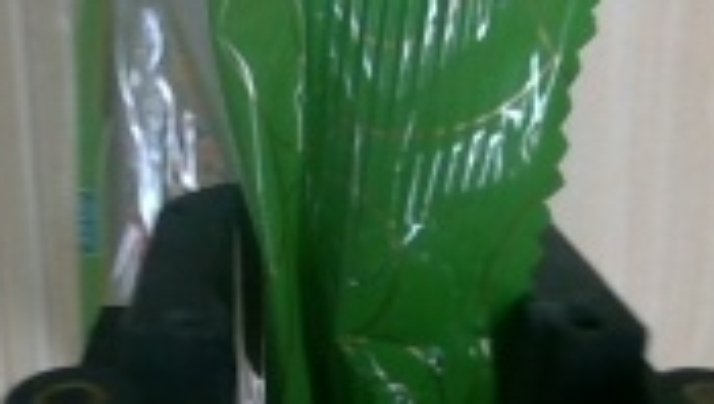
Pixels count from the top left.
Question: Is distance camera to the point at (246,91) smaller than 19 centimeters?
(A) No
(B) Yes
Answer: B

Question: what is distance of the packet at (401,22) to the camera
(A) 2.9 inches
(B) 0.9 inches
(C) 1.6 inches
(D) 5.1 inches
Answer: A

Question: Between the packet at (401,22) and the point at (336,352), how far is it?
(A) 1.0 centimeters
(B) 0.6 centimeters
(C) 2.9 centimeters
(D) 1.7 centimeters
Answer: C

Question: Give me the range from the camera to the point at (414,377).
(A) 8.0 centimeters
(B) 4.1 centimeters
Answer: A

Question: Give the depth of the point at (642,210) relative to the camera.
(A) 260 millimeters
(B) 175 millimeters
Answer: A

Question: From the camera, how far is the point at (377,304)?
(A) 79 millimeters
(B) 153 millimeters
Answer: A

